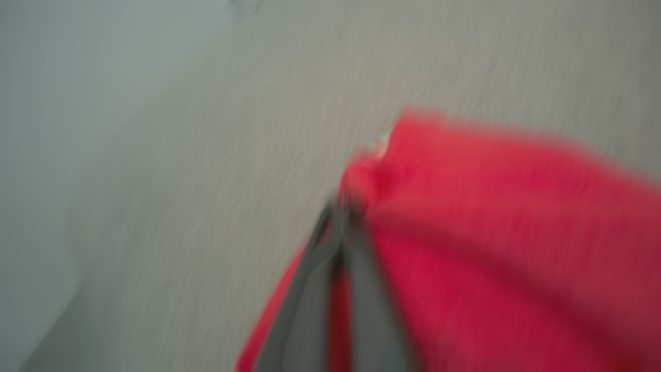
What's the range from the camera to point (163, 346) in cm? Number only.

13.4

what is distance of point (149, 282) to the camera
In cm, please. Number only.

16.0

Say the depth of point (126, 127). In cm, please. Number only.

31.6

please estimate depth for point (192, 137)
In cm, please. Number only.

22.2

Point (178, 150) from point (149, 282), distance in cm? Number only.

11.3

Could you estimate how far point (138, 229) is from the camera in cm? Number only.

19.2

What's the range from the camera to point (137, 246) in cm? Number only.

18.4

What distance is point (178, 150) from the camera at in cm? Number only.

22.2

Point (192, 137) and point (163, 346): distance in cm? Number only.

15.9

